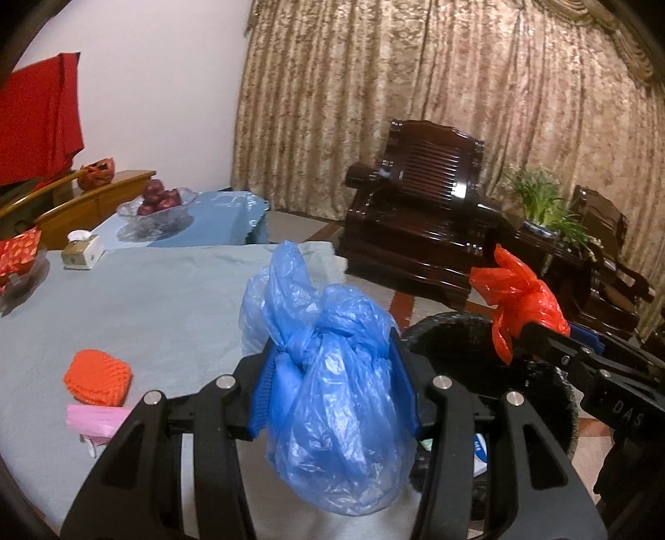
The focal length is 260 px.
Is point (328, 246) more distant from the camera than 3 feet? no
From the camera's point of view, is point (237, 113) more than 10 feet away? no
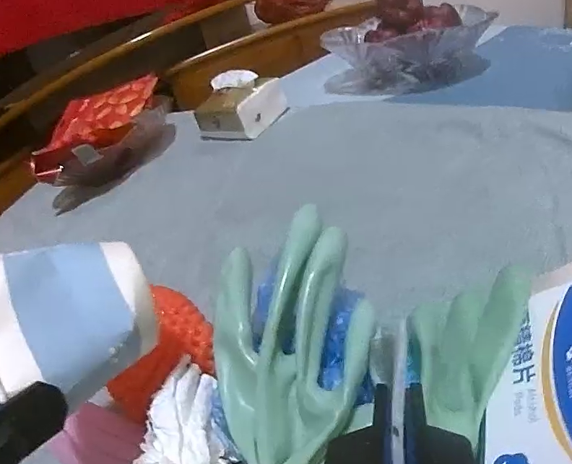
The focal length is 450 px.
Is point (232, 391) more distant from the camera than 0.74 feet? no
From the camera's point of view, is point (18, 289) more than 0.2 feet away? yes
